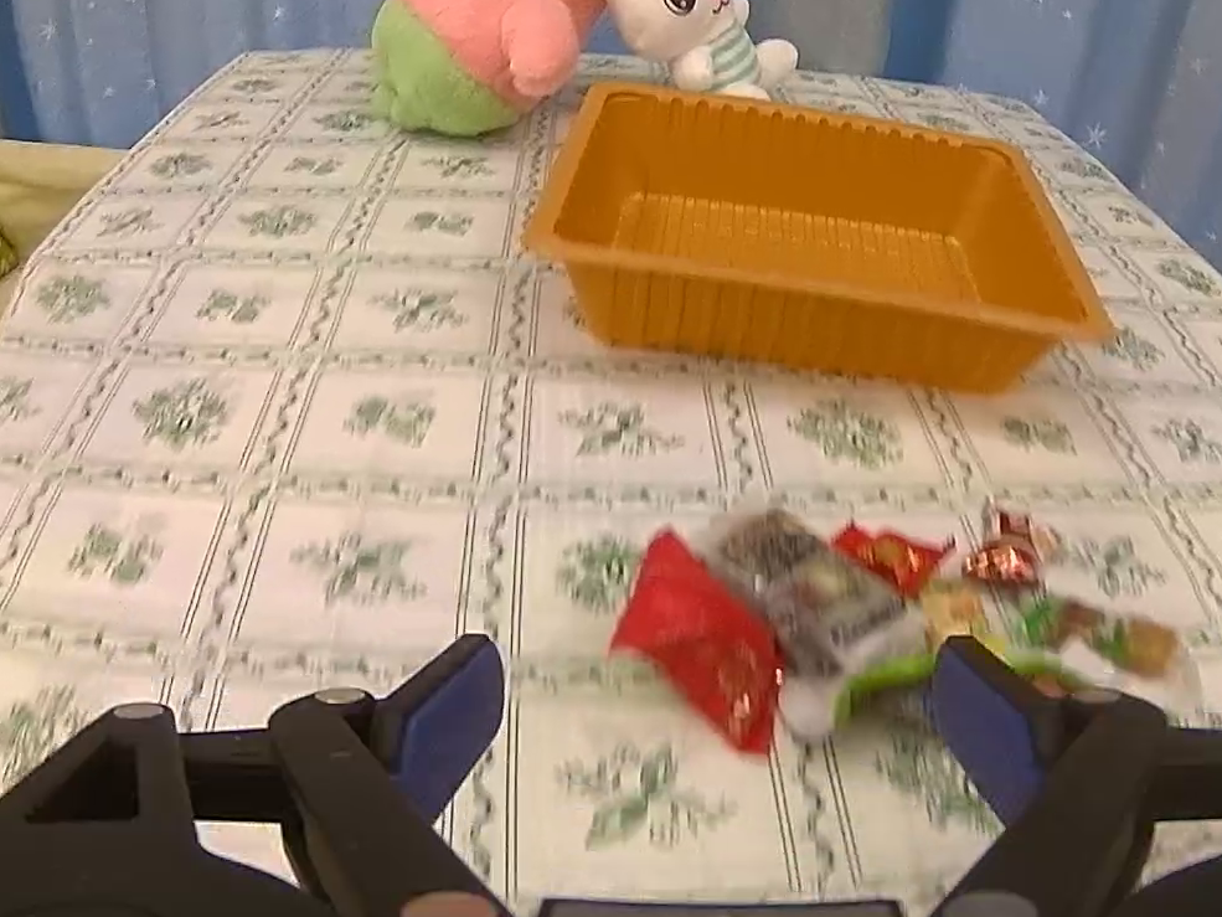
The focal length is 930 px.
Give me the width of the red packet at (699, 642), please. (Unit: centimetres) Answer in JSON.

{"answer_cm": 3.7}

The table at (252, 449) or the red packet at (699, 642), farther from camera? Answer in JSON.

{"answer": "table"}

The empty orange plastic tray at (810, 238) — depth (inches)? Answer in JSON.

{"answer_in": 21.6}

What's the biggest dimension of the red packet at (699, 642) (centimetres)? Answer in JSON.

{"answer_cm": 6.0}

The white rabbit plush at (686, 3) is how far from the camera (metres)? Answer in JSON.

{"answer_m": 0.606}

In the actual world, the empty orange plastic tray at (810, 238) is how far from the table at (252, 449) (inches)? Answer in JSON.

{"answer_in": 13.4}

